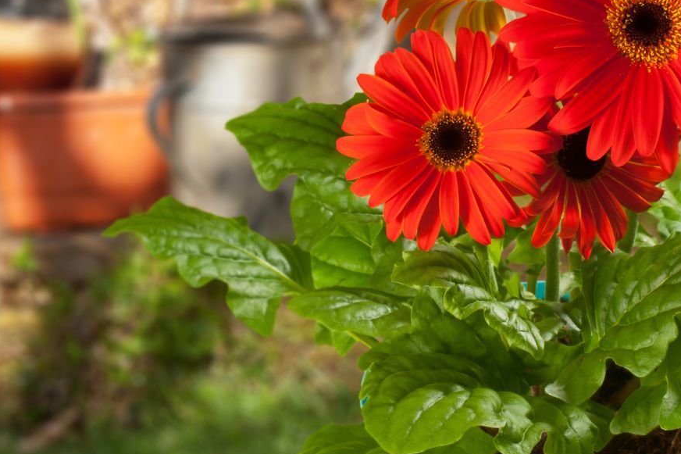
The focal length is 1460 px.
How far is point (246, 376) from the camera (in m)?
1.47
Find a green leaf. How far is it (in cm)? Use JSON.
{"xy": [648, 302], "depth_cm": 63.5}
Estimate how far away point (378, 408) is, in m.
0.62
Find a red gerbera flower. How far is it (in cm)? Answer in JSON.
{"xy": [446, 138], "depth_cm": 63.4}
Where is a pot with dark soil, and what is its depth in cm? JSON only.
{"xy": [23, 37], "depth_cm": 175.6}
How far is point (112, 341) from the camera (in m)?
1.54
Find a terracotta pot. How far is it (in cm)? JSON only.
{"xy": [68, 158], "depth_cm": 173.8}
